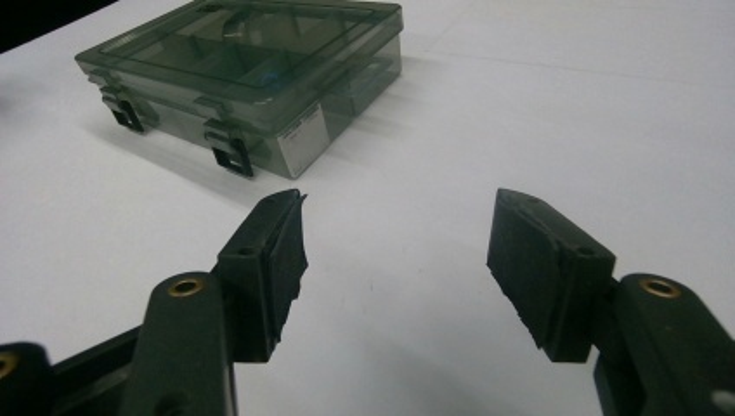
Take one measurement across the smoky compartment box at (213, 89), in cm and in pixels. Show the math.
Physical span ≈ 19.5 cm
Opposite edges: (101, 89), (383, 89)
Span in pixels = 383 - 101 = 282 px
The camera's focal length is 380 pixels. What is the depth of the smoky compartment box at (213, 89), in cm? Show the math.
Distance = focal length * physical span / span in pixels = 380 * 19.5 / 282 = 26.3 cm
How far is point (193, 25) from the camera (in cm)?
28.9
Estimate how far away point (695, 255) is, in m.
0.15
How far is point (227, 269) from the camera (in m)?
0.07
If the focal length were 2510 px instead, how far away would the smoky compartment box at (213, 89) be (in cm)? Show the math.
Distance = focal length * physical span / span in pixels = 2510 * 19.5 / 282 = 173.6 cm
